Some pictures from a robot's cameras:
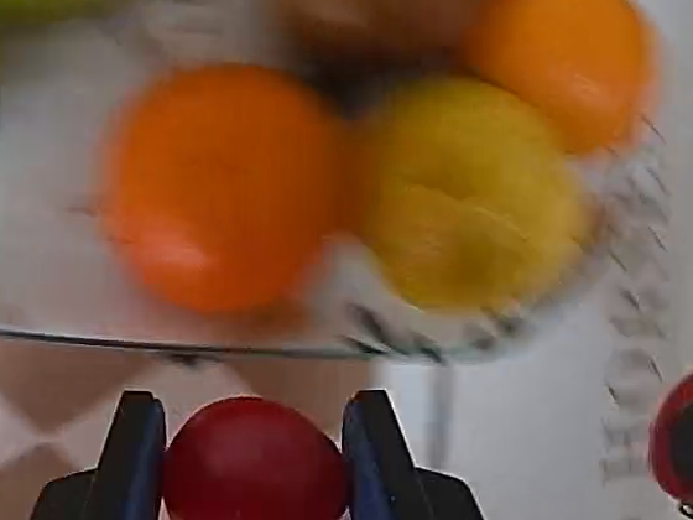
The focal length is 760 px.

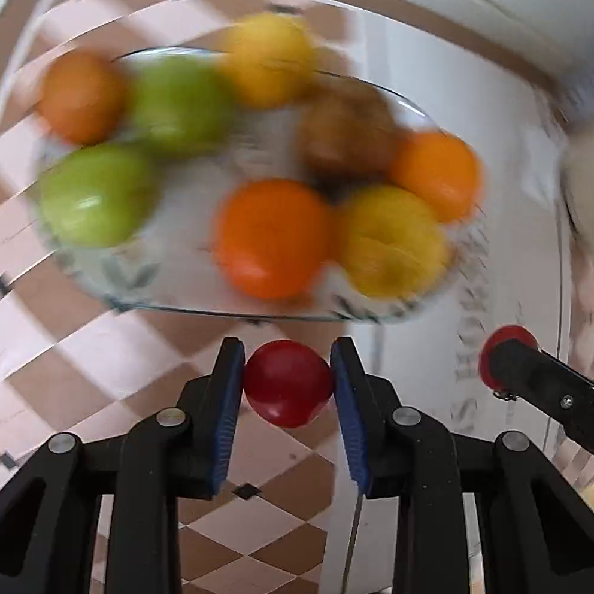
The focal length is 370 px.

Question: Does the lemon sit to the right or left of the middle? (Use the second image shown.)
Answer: Right

